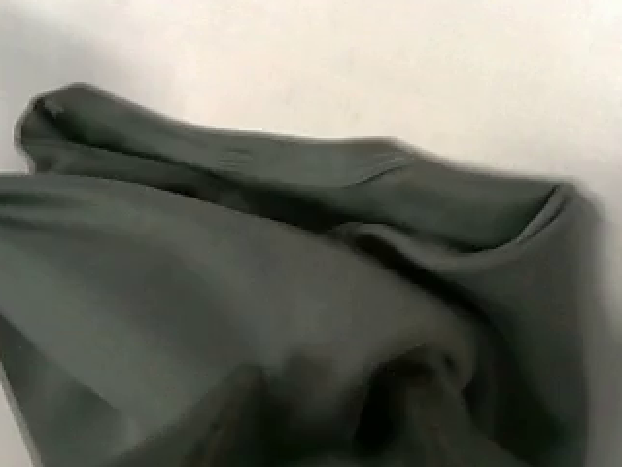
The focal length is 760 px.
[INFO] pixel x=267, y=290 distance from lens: 17.0 cm
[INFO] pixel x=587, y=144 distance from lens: 16.0 cm
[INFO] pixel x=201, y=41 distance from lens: 23.3 cm
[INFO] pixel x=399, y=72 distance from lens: 18.8 cm
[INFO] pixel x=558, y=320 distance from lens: 16.5 cm
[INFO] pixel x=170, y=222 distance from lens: 19.2 cm
